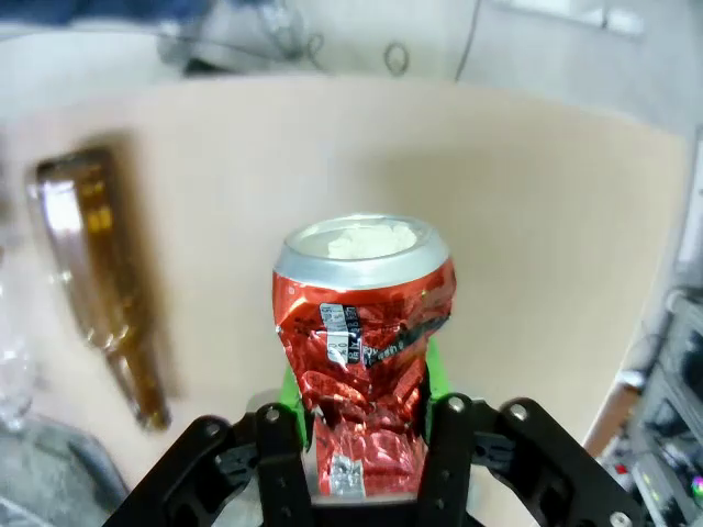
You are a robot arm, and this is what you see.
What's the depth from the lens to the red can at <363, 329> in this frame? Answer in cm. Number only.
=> 10.8
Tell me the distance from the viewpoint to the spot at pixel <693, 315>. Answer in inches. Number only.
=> 39.8
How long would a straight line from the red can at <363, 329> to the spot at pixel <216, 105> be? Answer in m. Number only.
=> 0.144
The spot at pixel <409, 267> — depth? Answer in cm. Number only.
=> 10.6
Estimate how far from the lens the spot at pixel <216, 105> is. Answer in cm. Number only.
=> 18.3
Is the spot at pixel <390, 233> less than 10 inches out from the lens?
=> yes
